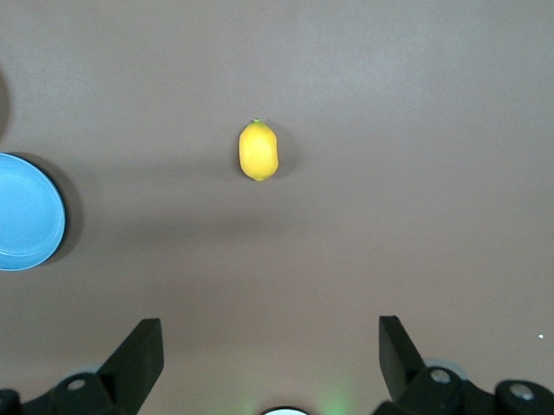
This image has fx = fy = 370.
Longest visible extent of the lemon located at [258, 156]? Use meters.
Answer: Approx. 0.091 meters.
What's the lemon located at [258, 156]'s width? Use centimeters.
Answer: Approx. 5.4 centimeters.
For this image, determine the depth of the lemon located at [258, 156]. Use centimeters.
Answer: Approx. 53.5 centimeters.
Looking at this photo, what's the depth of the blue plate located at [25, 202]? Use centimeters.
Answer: Approx. 59.9 centimeters.
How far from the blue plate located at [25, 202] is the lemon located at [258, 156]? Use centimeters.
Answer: Approx. 40.1 centimeters.
